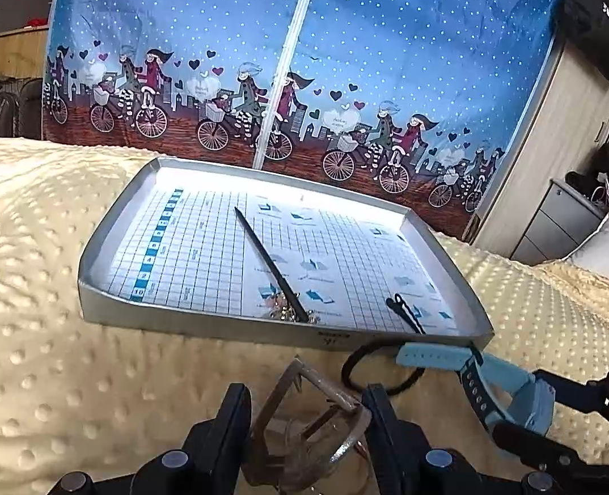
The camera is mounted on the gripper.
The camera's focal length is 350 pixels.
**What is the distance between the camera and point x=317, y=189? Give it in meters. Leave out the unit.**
0.453

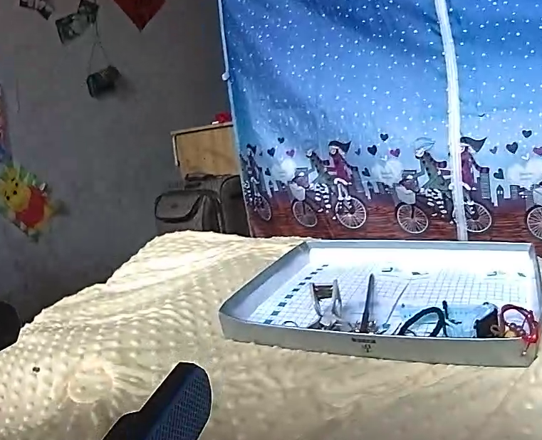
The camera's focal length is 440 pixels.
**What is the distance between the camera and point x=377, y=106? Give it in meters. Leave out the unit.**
1.156

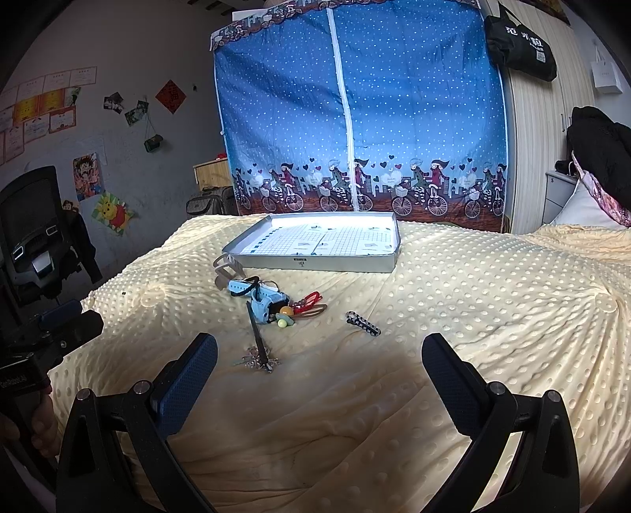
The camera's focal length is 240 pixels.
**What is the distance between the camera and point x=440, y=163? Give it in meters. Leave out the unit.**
0.908

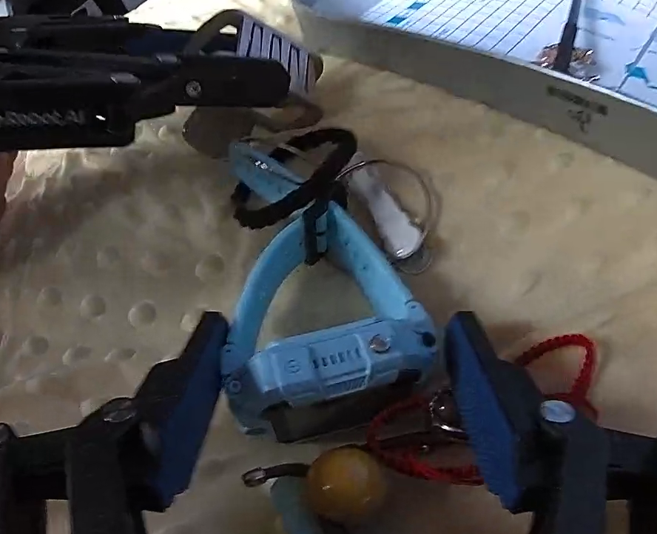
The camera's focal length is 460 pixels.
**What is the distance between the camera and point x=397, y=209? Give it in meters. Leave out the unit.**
0.151

